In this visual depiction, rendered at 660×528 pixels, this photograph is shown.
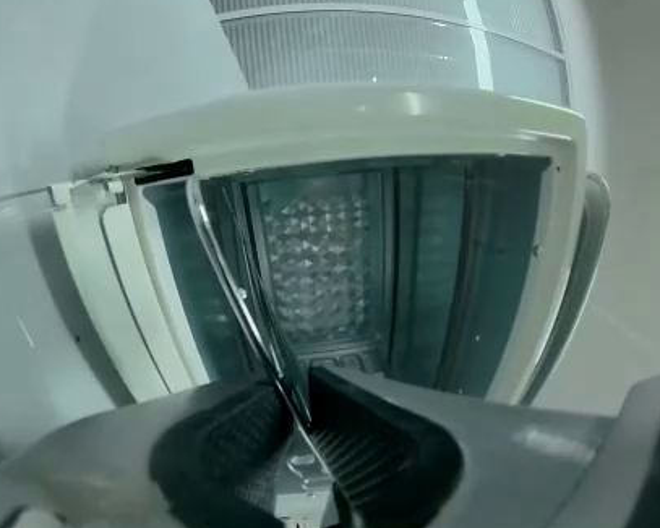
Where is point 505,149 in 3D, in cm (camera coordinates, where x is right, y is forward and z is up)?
(8.5, 9.9, 5.2)

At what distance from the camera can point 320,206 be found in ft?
1.061

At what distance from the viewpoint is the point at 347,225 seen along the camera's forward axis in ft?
1.114

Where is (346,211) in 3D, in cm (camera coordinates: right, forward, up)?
(2.3, 33.1, 7.2)

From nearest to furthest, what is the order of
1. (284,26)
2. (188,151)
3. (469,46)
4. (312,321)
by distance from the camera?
(188,151) → (312,321) → (284,26) → (469,46)

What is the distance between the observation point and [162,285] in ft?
0.307

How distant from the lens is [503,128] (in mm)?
92

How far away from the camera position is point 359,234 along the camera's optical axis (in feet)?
1.137

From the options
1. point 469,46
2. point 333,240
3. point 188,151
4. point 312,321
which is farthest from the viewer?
point 469,46

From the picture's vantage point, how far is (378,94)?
0.078m

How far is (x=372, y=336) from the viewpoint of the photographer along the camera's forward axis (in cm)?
41.3

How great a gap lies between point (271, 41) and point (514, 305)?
3.241ft

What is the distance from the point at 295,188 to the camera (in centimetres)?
31.0

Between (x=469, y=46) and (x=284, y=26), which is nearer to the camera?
(x=284, y=26)

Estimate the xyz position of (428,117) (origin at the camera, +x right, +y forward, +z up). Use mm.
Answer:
(41, 86, 57)

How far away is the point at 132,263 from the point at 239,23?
1.015 metres

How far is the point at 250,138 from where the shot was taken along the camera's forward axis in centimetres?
7.7

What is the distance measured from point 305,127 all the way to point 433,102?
0.052m

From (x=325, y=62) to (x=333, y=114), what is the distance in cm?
89.4

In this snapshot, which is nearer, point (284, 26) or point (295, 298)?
point (295, 298)

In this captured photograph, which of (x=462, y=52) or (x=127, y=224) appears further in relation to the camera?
(x=462, y=52)

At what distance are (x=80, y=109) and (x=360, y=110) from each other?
0.424 ft

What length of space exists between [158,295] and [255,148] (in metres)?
0.077
